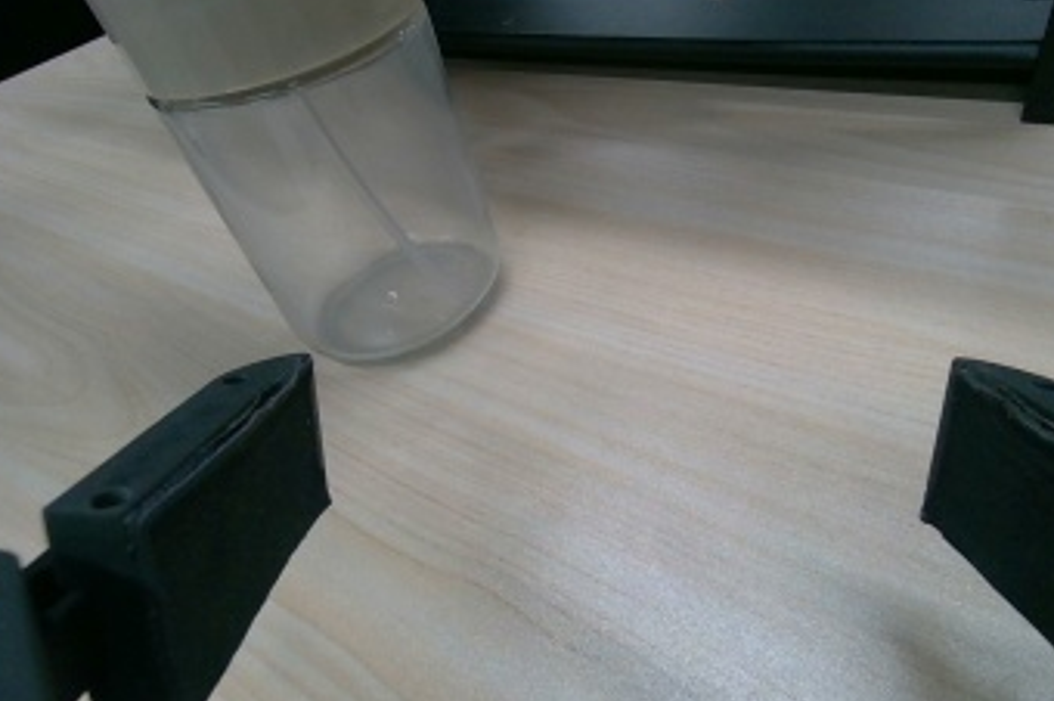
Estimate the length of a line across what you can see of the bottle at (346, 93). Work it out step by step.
True size ≈ 6.0 cm
Edges: (201, 184), (433, 39)
Size in the image = √((433 - 201)² + (184 - 39)²) = 274 px
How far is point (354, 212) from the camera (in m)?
0.15
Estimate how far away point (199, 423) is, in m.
0.07
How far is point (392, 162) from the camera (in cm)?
14.9
